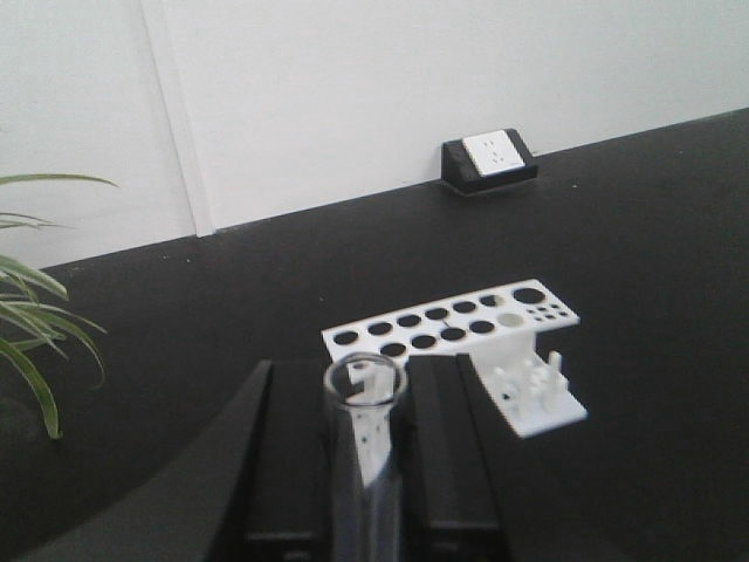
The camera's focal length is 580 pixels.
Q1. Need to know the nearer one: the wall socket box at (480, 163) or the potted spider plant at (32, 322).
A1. the potted spider plant

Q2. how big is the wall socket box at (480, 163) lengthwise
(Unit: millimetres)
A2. 154 millimetres

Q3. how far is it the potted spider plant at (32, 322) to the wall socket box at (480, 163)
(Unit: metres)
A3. 0.734 metres

